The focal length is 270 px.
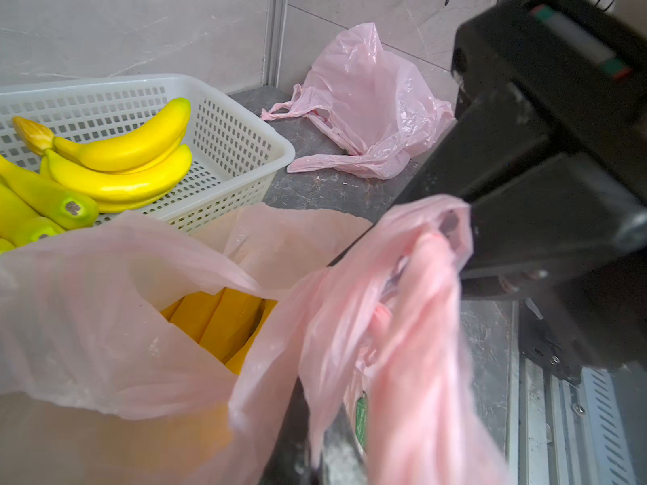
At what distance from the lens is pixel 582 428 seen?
12.65 inches

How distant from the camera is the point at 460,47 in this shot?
84mm

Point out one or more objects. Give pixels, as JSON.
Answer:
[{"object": "banana", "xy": [222, 323]}]

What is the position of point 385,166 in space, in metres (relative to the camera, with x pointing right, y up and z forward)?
(0.118, 0.138, 0.522)

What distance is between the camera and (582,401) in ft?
1.129

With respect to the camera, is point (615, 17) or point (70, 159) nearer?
point (615, 17)

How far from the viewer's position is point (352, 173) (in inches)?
21.21

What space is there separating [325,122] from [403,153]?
0.683 feet

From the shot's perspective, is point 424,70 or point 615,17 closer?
point 615,17

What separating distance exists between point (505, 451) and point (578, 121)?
339mm

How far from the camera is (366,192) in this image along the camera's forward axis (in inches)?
20.38

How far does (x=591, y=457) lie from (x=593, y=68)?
409 mm

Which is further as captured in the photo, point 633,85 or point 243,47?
point 243,47

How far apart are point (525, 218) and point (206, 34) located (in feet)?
2.404

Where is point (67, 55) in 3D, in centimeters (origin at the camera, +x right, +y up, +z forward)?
(-40.0, 27.3, 39.9)

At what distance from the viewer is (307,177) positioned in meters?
0.501

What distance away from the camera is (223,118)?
15.96 inches

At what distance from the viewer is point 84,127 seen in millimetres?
351
